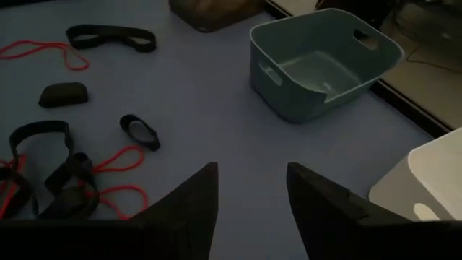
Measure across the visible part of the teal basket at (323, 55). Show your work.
True size ≈ 21.2 cm
Edge pixels: (253, 87), (374, 29)
Apparent size = √((374 − 253)² + (87 − 29)²) = 134 px
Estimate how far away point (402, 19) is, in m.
2.382
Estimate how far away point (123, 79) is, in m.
0.349
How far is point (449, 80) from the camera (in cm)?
193.9
